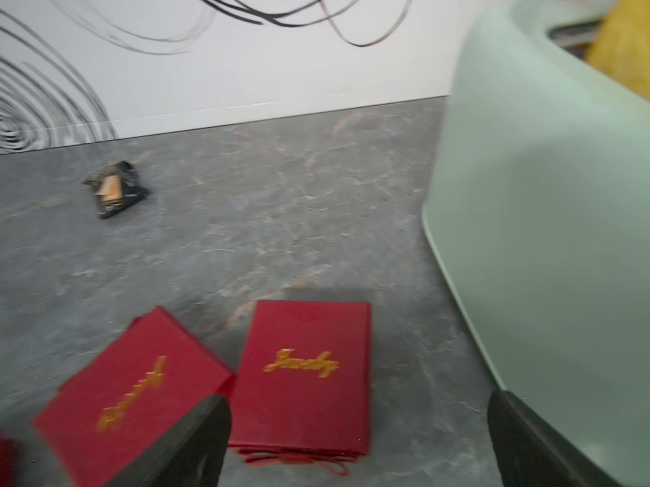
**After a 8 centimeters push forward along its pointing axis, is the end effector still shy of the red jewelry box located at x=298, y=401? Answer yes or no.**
no

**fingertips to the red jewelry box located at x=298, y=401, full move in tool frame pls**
36 millimeters left, 60 millimeters down, 45 millimeters forward

